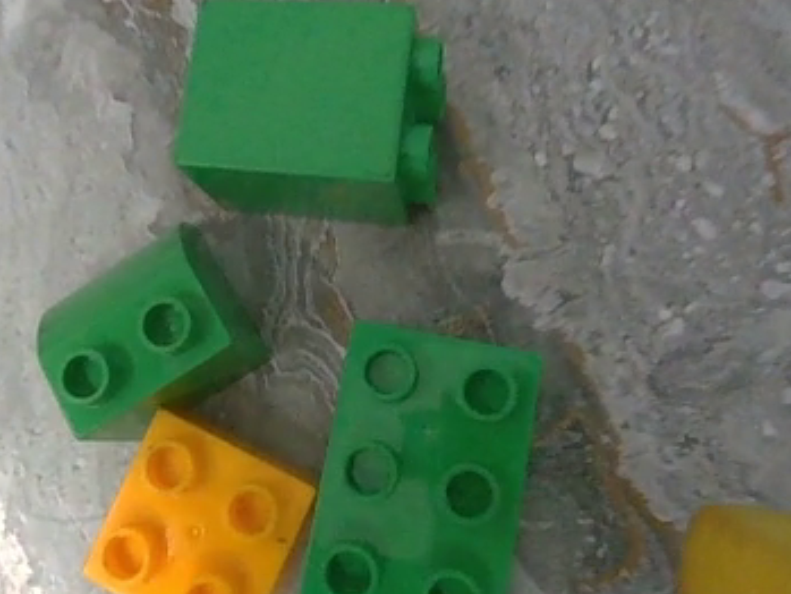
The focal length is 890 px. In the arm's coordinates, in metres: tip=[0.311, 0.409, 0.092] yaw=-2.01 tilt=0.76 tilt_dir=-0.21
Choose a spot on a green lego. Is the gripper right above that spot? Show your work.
Green lego: at (313, 107)
Going straight down, the gripper lands at: (346, 531)
Offset right in the image ≈ -0.001 m
Offset up in the image ≈ 0.067 m
Image right, in the arm's axes = (cos(yaw), sin(yaw)) = (cos(-2.01), sin(-2.01)) = (-0.425, -0.905)
Image up, in the arm's axes = (-sin(yaw), cos(yaw)) = (0.905, -0.425)
Move = offset right × image right + offset up × image up = -0.001 × (-0.425, -0.905) + 0.067 × (0.905, -0.425) = (0.061, -0.028) m
Target = tip + move = (0.311, 0.409) + (0.061, -0.028) = (0.372, 0.381) m
Length of the move = √(0.061² + (-0.028)²) = 0.067 m
Lined up (within 0.02 m)? 0.067 ≥ 0.02, so no
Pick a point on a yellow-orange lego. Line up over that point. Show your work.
Yellow-orange lego: at (202, 527)
Going straight down, the gripper lands at: (346, 531)
Offset right in the image ≈ -0.025 m
Offset up in the image ≈ 0.001 m
Image right, in the arm's axes = (cos(yaw), sin(yaw)) = (cos(-2.01), sin(-2.01)) = (-0.425, -0.905)
Image up, in the arm's axes = (-sin(yaw), cos(yaw)) = (0.905, -0.425)
Move = offset right × image right + offset up × image up = -0.025 × (-0.425, -0.905) + 0.001 × (0.905, -0.425) = (0.012, 0.022) m
Target = tip + move = (0.311, 0.409) + (0.012, 0.022) = (0.323, 0.431) m
Length of the move = √(0.012² + 0.022²) = 0.025 m
Lined up before moving (within 0.02 m)? 0.025 ≥ 0.02, so no
